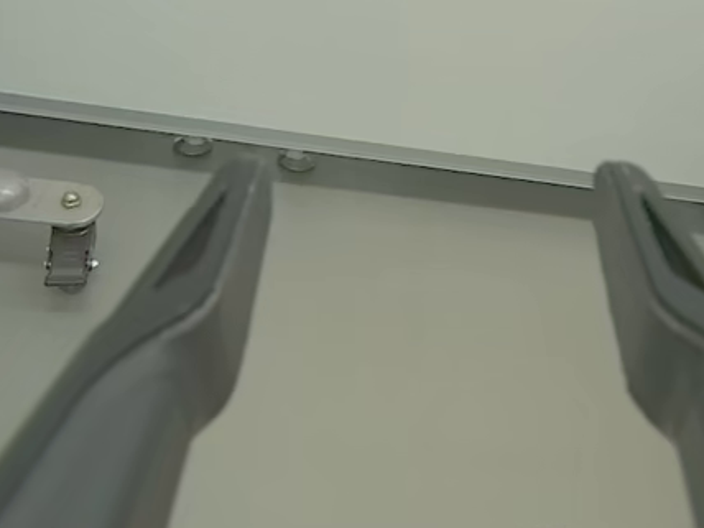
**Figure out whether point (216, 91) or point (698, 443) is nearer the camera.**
point (698, 443)

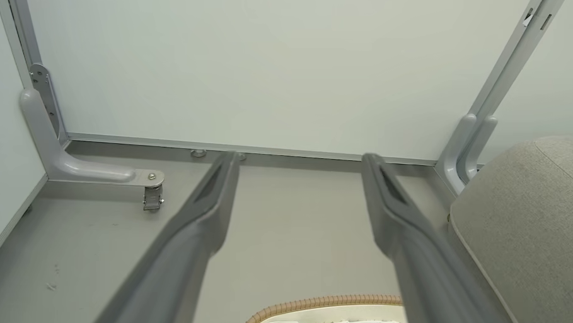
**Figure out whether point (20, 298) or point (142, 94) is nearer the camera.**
point (20, 298)

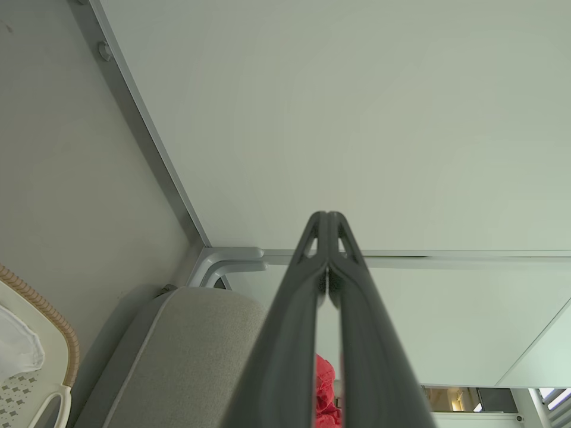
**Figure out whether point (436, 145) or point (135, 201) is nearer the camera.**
point (436, 145)

